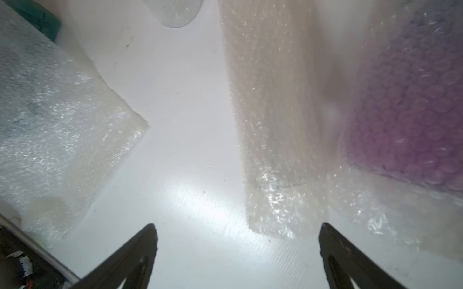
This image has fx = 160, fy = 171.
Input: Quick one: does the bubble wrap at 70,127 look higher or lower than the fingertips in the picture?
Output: higher
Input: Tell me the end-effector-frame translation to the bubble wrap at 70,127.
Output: 12.3 in to the left, 1.0 in down, 8.7 in forward
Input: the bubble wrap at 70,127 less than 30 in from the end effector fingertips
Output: yes
